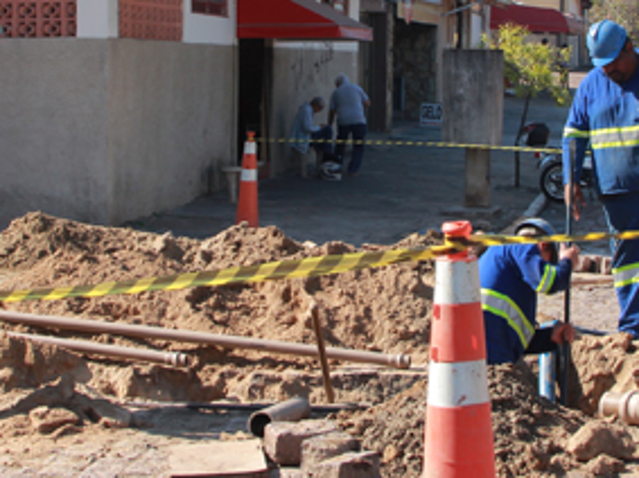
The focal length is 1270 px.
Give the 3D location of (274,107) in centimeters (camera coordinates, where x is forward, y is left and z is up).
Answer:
(1960, 69, 204)

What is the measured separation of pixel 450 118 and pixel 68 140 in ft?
17.2

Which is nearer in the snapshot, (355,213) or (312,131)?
(355,213)

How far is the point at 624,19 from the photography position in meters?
74.1

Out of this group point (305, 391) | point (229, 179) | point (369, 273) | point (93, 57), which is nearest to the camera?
point (305, 391)

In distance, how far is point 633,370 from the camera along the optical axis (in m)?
5.92

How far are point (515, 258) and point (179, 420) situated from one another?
66.6 inches

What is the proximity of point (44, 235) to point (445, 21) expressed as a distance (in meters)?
28.2

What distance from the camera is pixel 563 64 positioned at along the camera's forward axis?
5012cm

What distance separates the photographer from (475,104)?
16202 mm

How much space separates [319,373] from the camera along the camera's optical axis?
21.5 ft

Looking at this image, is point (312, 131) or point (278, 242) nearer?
point (278, 242)

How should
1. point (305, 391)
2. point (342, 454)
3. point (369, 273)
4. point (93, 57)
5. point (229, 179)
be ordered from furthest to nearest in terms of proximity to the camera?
point (229, 179) > point (93, 57) > point (369, 273) > point (305, 391) > point (342, 454)

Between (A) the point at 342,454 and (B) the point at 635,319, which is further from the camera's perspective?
(B) the point at 635,319

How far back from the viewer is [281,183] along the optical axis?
18722mm

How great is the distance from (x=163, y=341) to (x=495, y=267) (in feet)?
7.41

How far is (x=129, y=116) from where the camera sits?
14.0 metres

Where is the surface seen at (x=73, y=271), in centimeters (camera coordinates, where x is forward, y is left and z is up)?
(944, 178, -23)

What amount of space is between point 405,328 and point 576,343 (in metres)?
1.14

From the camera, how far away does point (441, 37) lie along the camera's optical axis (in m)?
36.2

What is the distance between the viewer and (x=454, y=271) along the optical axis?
143 inches

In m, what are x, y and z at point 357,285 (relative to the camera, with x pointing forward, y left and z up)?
(8.00, -0.24, -0.28)

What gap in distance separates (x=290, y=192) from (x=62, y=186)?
14.1 ft
